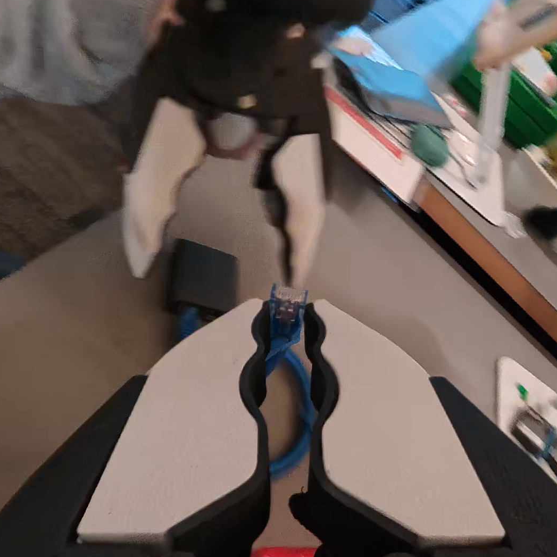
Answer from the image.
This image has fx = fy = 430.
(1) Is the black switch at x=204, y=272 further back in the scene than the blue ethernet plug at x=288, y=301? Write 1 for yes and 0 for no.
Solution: 1
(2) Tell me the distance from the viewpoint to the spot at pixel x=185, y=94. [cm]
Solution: 22.8 centimeters
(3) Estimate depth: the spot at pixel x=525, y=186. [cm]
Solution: 73.7 centimeters
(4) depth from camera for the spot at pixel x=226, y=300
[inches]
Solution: 13.2 inches
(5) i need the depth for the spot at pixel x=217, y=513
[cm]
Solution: 6.3 centimeters
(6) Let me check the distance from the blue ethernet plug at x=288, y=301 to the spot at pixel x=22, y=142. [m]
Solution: 1.345 meters
